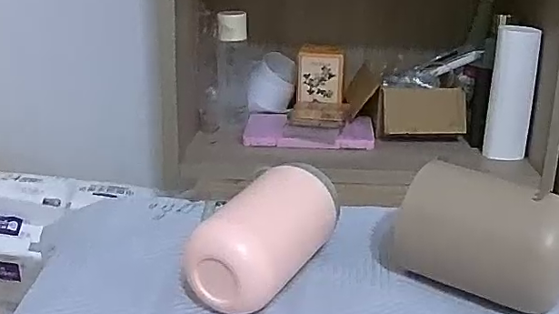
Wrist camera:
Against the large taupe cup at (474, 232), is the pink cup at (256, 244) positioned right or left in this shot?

Left.

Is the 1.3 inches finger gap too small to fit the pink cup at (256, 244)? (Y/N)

Y.

